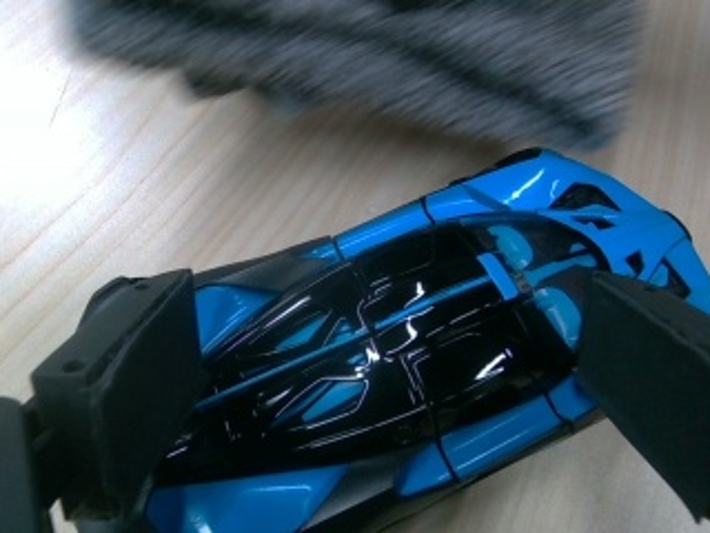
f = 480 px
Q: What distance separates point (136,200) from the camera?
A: 0.156 meters
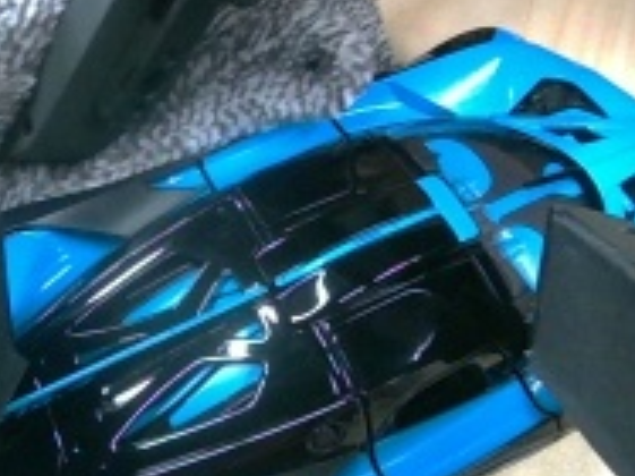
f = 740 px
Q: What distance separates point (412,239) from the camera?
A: 0.112 meters
